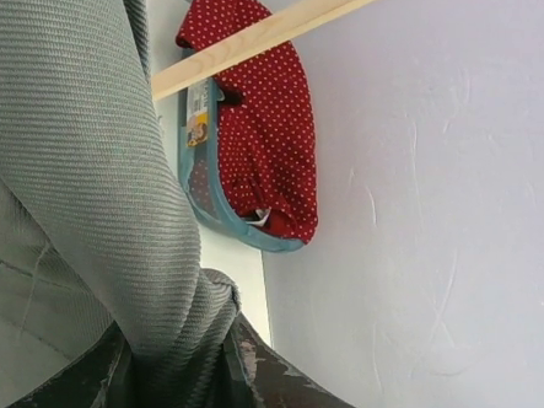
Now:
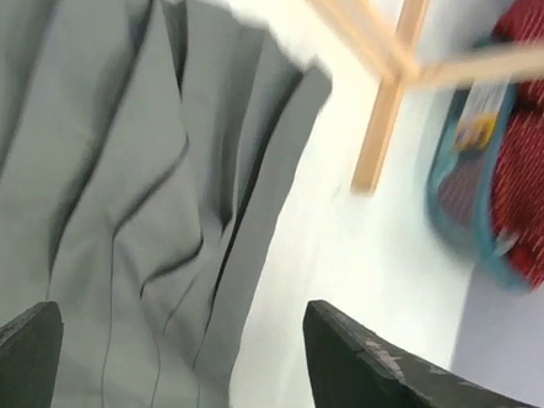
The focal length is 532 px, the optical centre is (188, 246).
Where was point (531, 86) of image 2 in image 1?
[230, 73]
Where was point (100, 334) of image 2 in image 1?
out of view
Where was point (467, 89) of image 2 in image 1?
[185, 88]
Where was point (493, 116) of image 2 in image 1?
[206, 109]
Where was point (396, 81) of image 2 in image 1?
hidden
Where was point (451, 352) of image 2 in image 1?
[262, 318]
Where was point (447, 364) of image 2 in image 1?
[263, 329]
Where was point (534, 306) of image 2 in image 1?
[319, 252]
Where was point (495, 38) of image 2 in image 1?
[184, 43]
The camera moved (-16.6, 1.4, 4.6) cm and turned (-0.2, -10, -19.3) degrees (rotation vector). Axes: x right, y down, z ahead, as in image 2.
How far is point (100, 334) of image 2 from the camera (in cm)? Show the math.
In image 1: out of view, so can't triangulate
Depth by eye ≈ 36.1 cm
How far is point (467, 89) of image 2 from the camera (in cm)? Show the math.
In image 1: (185, 88)
Lens distortion: small
Corrected for the turn = (185, 88) rotated by (0.2, 10, 19.3) degrees = (331, 106)
Disparity in x = 331 − 467 = -136 px
Pixels from centre = 331 − 188 = 143 px
Depth = (focal length × move right − pixels from centre × move ahead) / disparity = (532 × (-16.6) − 143 × 4.6) / (-136) = (-8831.2 − 657.8) / (-136) = -9489 / (-136) = 69.8 cm
